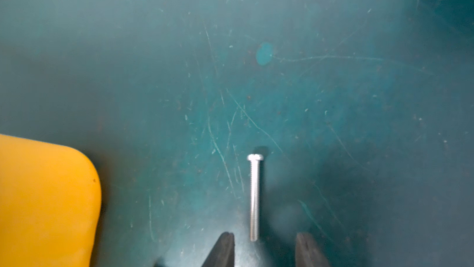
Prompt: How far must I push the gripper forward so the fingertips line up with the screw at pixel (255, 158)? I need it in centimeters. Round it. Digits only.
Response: 3

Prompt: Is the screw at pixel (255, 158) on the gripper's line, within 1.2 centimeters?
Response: No.

